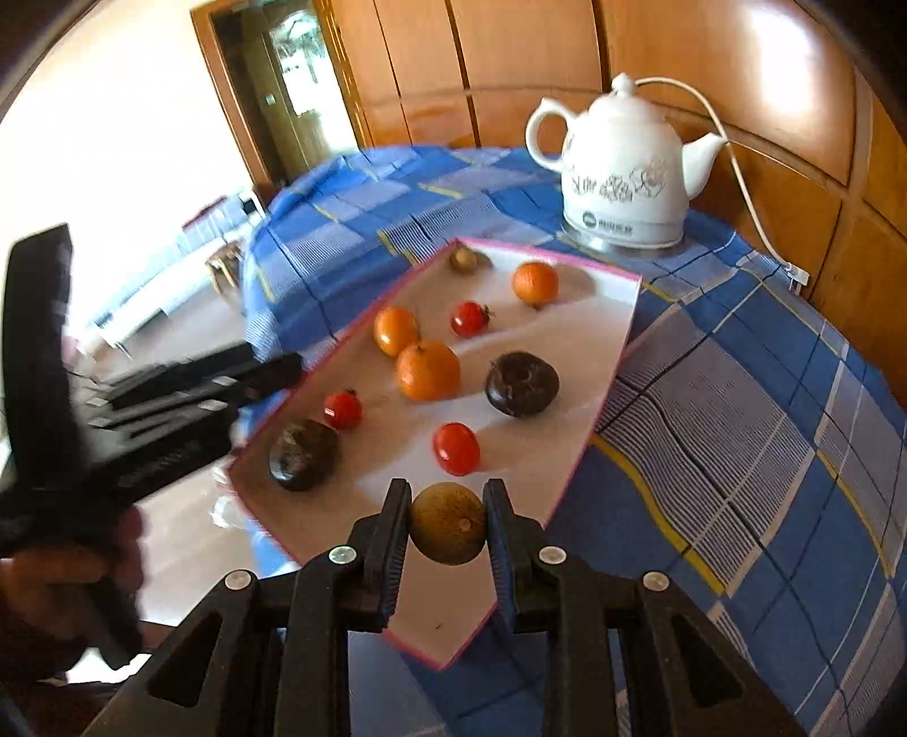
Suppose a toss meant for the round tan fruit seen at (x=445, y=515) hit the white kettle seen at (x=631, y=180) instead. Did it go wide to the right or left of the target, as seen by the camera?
right
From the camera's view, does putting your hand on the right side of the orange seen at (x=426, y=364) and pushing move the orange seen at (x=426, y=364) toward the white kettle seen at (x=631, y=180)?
no
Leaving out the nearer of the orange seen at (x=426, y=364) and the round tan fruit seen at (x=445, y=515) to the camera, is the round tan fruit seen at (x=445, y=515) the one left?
no
